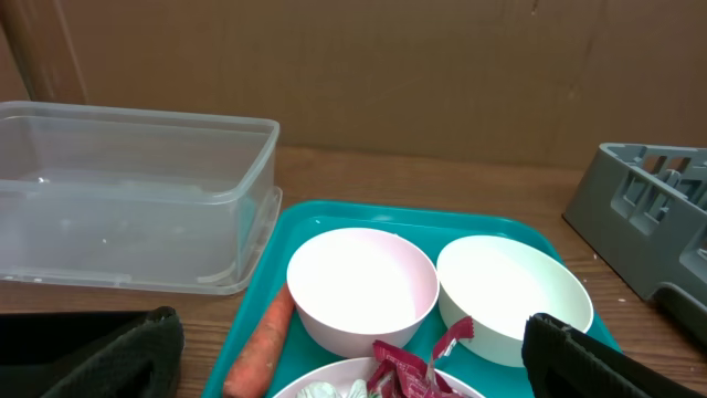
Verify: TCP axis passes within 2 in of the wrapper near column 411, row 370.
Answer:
no
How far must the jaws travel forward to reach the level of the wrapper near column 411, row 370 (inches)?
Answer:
3.3 in
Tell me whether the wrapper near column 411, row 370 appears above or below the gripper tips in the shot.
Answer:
below
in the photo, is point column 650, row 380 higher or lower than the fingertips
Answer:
lower
